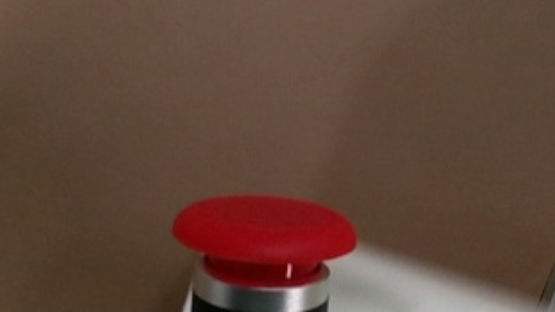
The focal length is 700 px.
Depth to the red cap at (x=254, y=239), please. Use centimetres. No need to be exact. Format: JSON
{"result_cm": 14}
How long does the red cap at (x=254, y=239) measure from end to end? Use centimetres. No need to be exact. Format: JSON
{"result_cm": 4}
